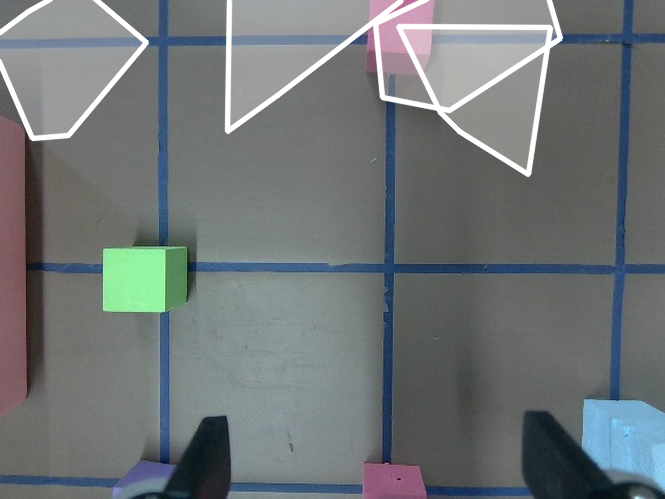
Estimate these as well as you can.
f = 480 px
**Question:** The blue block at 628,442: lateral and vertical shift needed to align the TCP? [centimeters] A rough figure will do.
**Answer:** 25 cm right; 15 cm down

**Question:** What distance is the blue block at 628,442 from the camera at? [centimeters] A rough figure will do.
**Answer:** 44 cm

